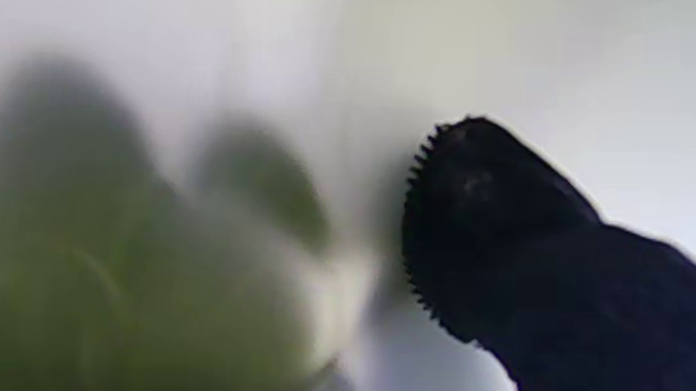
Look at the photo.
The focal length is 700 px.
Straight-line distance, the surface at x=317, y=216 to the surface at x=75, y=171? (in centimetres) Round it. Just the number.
3
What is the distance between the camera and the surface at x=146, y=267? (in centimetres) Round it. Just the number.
8
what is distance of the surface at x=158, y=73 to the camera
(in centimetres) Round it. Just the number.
8
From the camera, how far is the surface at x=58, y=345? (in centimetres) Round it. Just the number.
7
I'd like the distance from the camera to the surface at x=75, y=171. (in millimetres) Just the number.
73
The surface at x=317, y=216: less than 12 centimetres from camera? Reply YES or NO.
YES.
